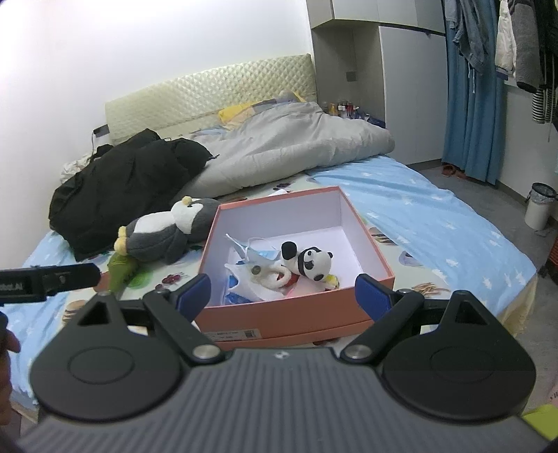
Find the distance between the point at x=436, y=133 and the camera. -> Approx. 2.02 m.
What's the depth of the point at x=163, y=116 in this frame? -> Approx. 1.89 m.
Based on this photo, what's the distance between the point at x=436, y=133 and the point at x=413, y=297? -> Approx. 2.50 m.
What's the range from the camera to the point at x=413, y=297? -> Approx. 0.08 m.
Do you think the point at x=284, y=423 or the point at x=155, y=113 is closer to the camera? -> The point at x=284, y=423.
I want to know how far the point at x=451, y=96 is from the camera. -> Approx. 1.79 m.
